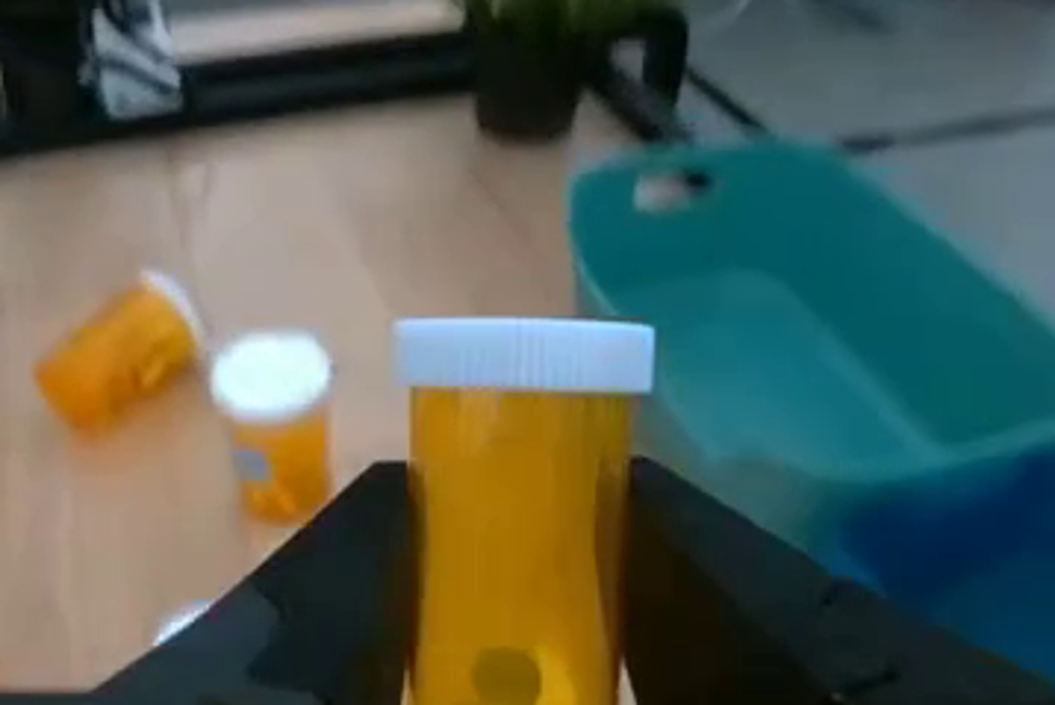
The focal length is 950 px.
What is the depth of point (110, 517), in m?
0.386
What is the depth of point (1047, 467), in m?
0.325
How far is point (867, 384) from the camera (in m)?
0.436
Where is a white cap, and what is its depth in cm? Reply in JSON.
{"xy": [470, 355], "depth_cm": 8.9}
